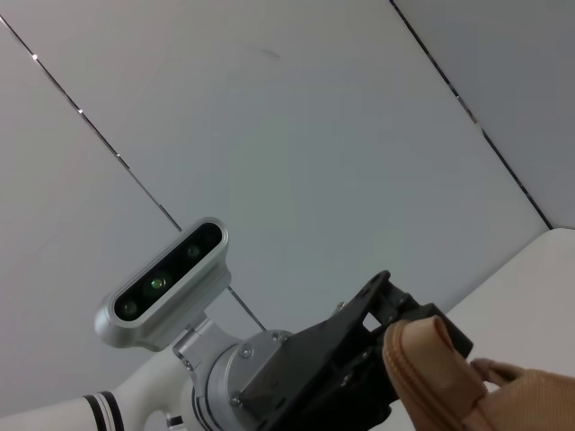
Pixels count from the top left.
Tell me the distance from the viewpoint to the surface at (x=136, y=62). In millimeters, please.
698 mm.

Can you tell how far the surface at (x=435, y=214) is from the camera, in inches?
31.0 in.

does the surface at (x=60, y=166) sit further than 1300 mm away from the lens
No.

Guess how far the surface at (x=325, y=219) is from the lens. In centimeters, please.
76.2 cm.

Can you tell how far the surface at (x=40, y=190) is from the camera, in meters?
0.695 m.

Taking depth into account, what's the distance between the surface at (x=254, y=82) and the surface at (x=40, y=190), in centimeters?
30.7 cm.

